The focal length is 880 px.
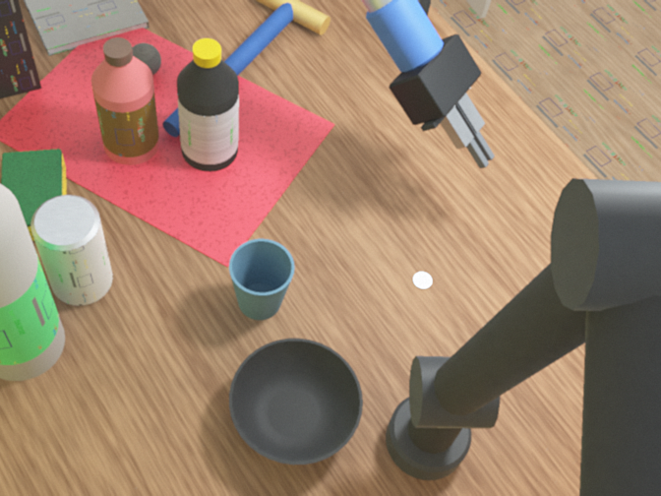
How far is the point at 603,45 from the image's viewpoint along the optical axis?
6.974ft

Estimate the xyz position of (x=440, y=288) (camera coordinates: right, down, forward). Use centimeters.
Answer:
(12.5, 4.7, 100.2)

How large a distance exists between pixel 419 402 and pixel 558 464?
0.742ft

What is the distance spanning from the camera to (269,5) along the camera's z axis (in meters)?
1.194

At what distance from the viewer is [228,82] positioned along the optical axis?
3.130 ft

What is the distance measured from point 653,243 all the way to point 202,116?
2.156 ft

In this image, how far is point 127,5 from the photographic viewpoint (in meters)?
1.171

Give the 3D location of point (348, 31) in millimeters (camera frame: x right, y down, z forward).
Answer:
(25, -298, 1202)

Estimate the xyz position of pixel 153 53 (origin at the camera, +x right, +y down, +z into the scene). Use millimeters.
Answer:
(-221, -243, 1093)

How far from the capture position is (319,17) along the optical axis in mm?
1171

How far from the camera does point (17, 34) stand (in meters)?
1.009

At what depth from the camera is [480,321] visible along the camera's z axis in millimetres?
985

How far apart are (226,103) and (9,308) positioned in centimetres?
33.0

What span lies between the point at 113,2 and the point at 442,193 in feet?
1.677

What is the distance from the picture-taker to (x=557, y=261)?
440mm

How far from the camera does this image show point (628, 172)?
192.5cm

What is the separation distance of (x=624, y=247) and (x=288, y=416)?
565 millimetres

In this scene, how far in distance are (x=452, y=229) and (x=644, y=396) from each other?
0.644m
